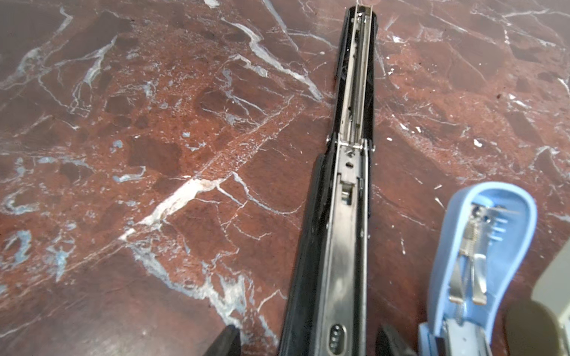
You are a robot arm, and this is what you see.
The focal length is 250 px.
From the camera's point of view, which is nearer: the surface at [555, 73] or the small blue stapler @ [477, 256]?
small blue stapler @ [477, 256]
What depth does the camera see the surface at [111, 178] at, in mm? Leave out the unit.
147
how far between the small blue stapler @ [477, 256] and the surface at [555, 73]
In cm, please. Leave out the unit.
24.7
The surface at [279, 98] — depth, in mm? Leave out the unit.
187
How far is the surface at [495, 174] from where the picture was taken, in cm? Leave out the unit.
15.6
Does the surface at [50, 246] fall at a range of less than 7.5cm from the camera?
no
